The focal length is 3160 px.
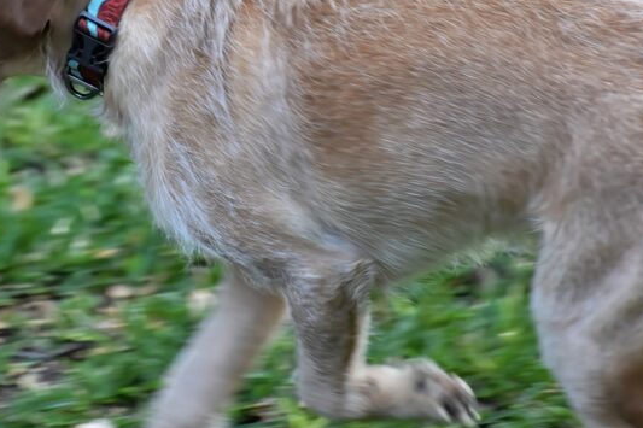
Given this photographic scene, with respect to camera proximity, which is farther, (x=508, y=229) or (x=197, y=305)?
(x=197, y=305)

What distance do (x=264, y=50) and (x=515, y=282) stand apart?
7.96 ft

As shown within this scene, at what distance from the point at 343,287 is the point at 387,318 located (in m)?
2.24

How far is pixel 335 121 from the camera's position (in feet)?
28.3

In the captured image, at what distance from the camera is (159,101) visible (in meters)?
8.81

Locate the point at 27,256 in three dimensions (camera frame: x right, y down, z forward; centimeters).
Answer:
(-108, 15, 1157)

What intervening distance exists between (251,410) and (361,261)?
1516mm

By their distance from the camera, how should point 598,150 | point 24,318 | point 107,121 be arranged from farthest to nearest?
point 24,318
point 107,121
point 598,150

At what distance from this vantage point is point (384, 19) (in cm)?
871

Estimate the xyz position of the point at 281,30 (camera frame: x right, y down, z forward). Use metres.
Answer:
(-0.11, -0.52, 8.95)

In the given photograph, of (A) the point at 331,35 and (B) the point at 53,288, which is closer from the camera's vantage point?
(A) the point at 331,35

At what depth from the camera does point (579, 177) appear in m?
7.79

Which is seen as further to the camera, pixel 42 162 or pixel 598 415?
pixel 42 162

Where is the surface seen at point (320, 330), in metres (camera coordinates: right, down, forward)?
(0.00, 0.32, 8.65)

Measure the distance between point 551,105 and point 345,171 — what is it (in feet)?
2.76

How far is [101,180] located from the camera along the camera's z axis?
12.4 metres

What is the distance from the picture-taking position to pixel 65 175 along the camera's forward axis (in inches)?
494

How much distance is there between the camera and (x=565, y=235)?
7.81 meters

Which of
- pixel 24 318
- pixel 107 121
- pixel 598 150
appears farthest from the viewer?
pixel 24 318

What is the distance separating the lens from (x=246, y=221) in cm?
866

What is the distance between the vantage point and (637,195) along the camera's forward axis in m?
7.60

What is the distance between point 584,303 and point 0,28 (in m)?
2.10

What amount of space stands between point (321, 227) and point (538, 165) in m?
0.93
